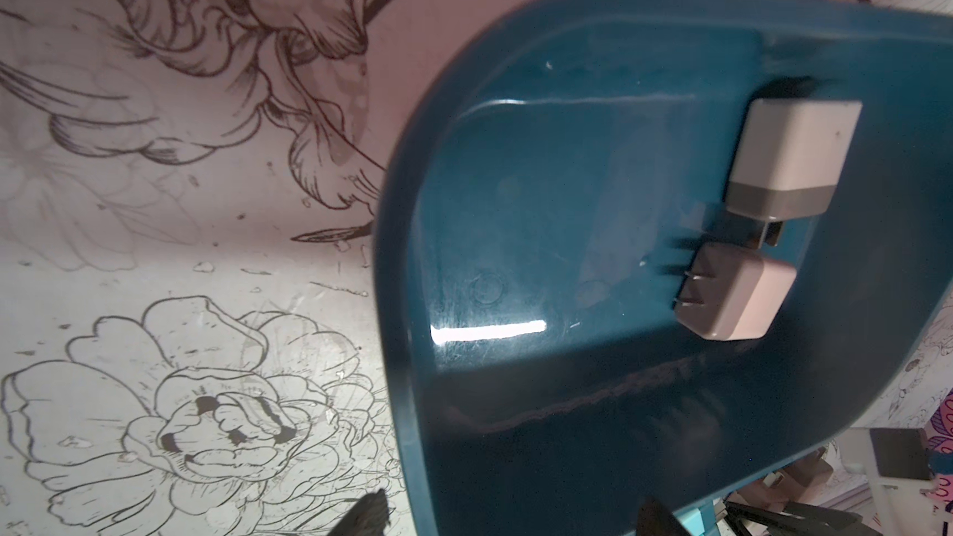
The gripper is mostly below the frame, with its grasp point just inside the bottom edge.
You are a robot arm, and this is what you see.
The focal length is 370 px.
1. What translation of the gripper, in its own frame, lands the fingertips on the dark blue tray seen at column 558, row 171 in inches?
0.6 in to the right, 2.7 in up, 3.3 in forward.
